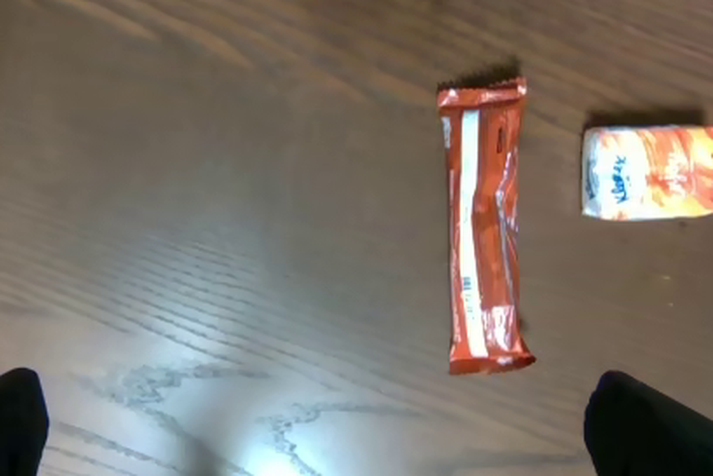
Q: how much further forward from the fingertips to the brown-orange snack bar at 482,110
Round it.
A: Roughly 26 centimeters.
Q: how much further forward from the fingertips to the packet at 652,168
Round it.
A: Roughly 23 centimeters.
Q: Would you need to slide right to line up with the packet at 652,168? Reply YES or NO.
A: YES.
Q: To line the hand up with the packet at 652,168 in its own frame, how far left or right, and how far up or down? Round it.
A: The in-plane displacement from the gripper axis to the packet at 652,168 amounts to 20 centimeters to the right and 5 centimeters down.
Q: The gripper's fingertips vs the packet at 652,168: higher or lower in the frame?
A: In the frame, the gripper's fingertips appear lower than the packet at 652,168.
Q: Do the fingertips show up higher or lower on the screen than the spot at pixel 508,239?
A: In the image, the fingertips appear lower than the spot at pixel 508,239.
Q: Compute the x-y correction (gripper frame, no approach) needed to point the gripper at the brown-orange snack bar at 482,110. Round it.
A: It's 10 centimeters to the right and 3 centimeters down in the gripper's frame.
